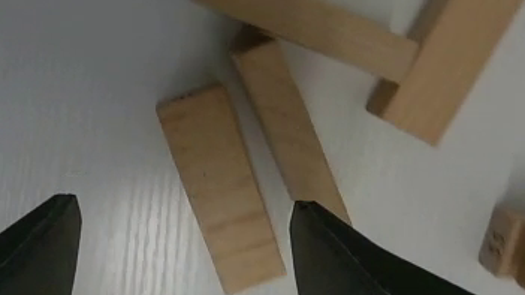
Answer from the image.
What is the current distance between the fingertips and the light-tan wood block located at column 296, row 17?
Answer:
Approximately 8.1 cm
